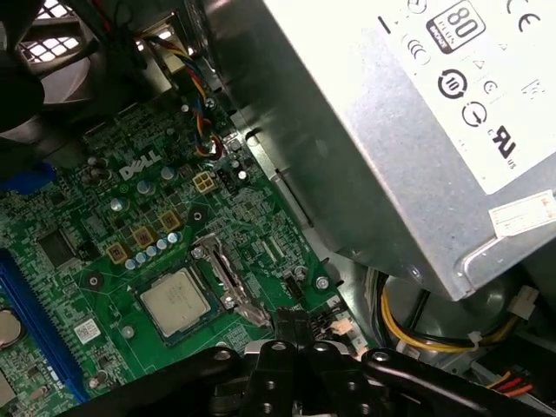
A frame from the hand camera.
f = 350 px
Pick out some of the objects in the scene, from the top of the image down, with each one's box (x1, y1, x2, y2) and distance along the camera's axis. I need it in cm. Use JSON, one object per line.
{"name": "black cooling fan", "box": [0, 0, 144, 189], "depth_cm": 15.3}
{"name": "green motherboard", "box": [0, 92, 341, 416], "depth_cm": 21.1}
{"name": "red cable", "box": [210, 137, 224, 161], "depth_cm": 21.6}
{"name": "blue plastic slot", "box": [0, 162, 56, 195], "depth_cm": 20.0}
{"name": "blue plastic slot", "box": [0, 248, 89, 404], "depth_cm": 20.0}
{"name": "yellow black cable bundle", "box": [366, 272, 520, 354], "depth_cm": 20.8}

